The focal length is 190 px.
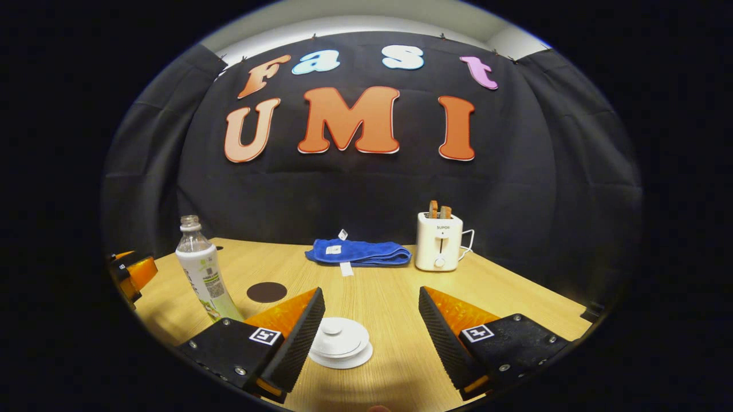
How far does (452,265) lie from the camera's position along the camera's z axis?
47.5 centimetres

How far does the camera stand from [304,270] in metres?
0.482

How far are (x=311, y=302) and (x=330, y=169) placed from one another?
63.9 cm

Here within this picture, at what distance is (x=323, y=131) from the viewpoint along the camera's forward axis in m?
0.637

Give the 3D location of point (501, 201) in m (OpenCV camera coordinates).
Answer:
(0.628, -0.054, 0.693)

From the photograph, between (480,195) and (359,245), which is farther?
(480,195)

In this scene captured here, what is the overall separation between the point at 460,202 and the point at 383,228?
0.372 metres

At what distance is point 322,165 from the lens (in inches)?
26.72

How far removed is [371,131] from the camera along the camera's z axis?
65.7 cm

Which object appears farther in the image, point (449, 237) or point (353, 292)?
point (449, 237)

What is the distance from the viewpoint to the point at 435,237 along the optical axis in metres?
0.487

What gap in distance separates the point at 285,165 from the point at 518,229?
3.545 feet

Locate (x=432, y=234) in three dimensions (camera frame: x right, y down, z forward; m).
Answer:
(0.182, 0.074, 0.492)

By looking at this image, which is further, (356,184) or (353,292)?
(356,184)

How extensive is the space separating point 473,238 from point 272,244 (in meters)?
0.927

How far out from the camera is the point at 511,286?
0.316 metres

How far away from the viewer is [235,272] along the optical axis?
0.382 meters

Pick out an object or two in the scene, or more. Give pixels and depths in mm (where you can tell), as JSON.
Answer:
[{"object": "teacup", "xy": [340, 341], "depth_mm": 160}, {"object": "white toaster", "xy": [440, 240], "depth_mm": 481}, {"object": "dark round coaster", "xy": [267, 292], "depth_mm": 326}, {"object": "bottle", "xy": [200, 269]}, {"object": "folded blue cloth", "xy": [358, 252], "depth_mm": 585}]
